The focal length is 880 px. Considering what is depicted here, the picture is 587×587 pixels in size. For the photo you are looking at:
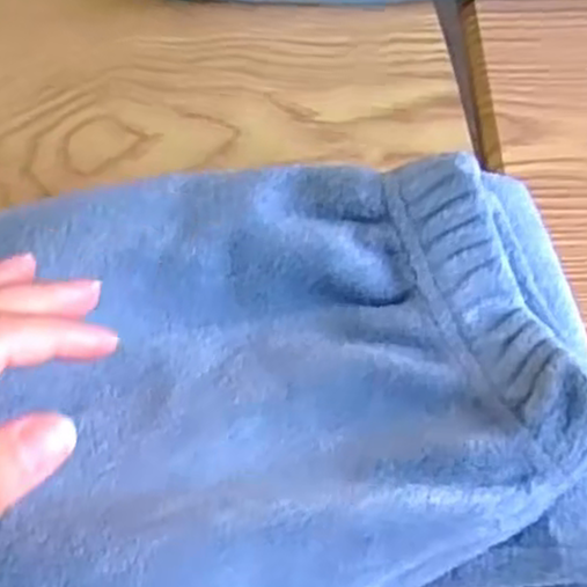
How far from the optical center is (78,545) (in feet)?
0.877

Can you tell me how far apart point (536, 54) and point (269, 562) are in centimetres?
32.9

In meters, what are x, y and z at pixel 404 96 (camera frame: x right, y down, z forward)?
(0.060, -0.108, 0.474)

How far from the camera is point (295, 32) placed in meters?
0.497

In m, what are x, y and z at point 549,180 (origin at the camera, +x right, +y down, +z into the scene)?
(0.127, -0.057, 0.438)

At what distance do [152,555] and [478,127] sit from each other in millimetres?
298

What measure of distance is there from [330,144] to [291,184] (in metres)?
0.113

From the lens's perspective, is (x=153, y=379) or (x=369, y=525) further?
(x=153, y=379)

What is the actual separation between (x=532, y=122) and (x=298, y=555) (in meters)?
0.277

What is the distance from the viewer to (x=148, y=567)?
26.6cm

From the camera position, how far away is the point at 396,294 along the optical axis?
0.332m

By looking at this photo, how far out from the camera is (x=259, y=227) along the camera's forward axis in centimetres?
34.3

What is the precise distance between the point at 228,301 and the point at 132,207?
0.183 feet

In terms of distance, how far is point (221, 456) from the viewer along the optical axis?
0.301 m

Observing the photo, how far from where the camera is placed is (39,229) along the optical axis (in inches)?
13.70

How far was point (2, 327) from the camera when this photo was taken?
0.794 feet

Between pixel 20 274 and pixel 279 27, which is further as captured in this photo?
pixel 279 27

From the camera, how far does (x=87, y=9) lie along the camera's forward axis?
502 millimetres

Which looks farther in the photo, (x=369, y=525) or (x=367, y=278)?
(x=367, y=278)

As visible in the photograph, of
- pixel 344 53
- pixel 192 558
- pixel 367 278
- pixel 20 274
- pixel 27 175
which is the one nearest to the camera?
pixel 192 558

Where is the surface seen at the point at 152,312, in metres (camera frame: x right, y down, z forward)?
(-0.055, 0.007, 0.339)

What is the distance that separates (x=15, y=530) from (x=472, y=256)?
0.602 ft

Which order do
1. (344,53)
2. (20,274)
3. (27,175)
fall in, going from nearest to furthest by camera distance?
(20,274)
(27,175)
(344,53)
